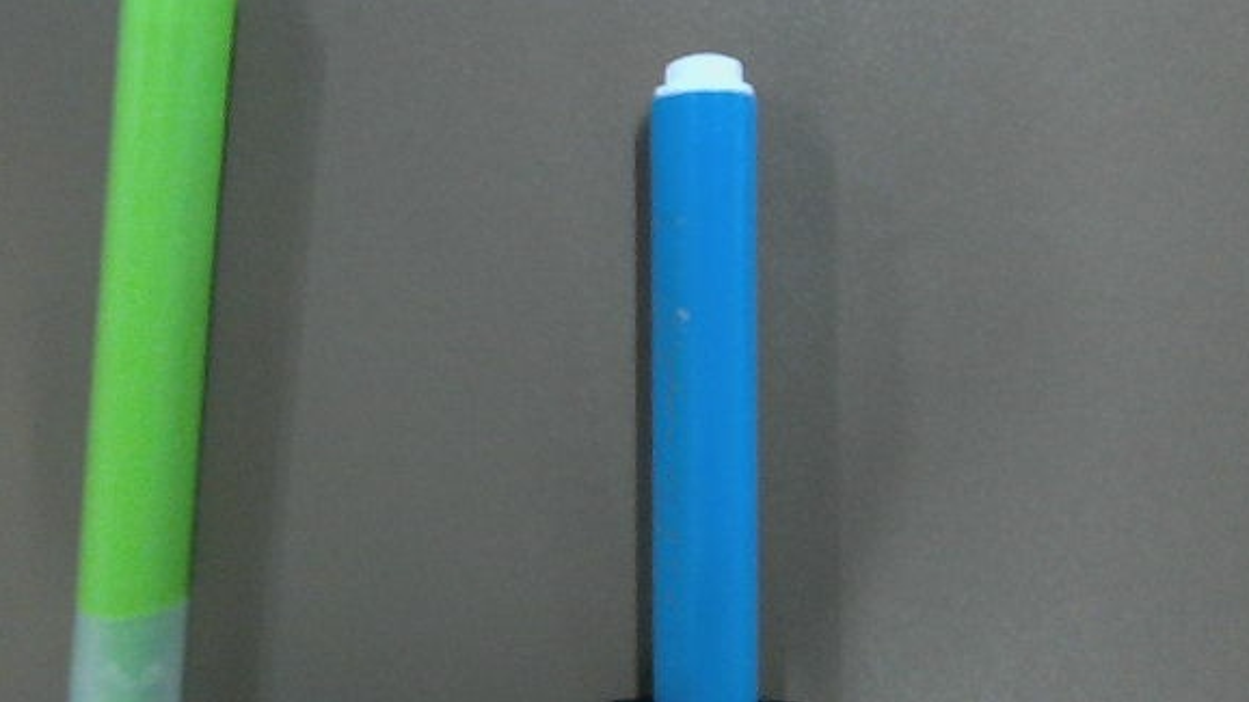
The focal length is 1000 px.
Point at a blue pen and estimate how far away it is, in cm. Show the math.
Location: (707, 106)
Edge pixels: (654, 396), (756, 396)
Size in pixels = 756 - 654 = 102 px
True size ≈ 1.3 cm
Distance = focal length × true size / size in pixels = 1000 × 1.3 / 102 = 12.7 cm
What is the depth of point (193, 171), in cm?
14.0
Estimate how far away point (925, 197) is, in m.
0.151
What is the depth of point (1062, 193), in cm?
15.1
